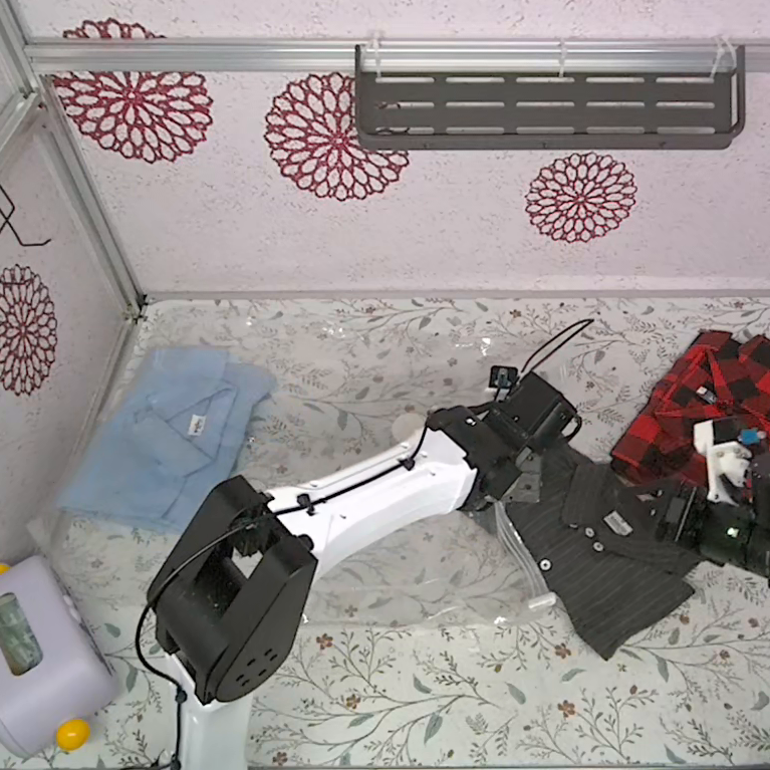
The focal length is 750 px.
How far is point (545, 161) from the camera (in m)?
1.10
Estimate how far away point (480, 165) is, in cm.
109.8
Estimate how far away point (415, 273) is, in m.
1.26
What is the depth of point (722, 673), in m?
0.86
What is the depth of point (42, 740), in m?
0.76
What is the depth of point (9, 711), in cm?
74.1
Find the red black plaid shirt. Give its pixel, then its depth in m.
(757, 374), 1.089 m
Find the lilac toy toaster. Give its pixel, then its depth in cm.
(33, 670), 75.6 cm
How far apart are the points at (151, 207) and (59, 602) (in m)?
0.59
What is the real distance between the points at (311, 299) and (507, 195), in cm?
36.3
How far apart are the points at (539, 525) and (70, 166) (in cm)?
81.2
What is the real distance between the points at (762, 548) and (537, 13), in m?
0.68
